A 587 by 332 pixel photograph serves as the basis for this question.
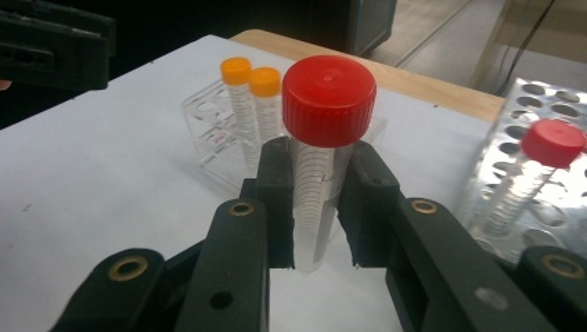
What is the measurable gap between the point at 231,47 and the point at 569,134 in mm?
469

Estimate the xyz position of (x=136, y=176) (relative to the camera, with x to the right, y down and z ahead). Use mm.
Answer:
(-155, 9, 298)

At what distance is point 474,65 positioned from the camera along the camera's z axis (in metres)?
1.831

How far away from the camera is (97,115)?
372 mm

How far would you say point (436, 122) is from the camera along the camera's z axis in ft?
1.123

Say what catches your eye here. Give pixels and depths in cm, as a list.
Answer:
- red cap [327, 104]: 6.1 cm

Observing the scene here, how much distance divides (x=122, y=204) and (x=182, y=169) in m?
0.062

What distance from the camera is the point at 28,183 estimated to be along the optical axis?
294 mm

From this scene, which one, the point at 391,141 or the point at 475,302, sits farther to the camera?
the point at 391,141

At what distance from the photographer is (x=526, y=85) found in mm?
258

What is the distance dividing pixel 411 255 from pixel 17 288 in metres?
0.286

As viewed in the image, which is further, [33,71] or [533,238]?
[533,238]

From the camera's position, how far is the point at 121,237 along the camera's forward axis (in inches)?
9.83

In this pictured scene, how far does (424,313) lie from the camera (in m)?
0.067

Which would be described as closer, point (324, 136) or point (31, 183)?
point (324, 136)

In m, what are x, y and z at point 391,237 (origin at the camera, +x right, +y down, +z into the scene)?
(0.027, 0.019, 0.081)

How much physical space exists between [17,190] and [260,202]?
1.096ft

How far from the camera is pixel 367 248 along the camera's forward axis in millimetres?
84
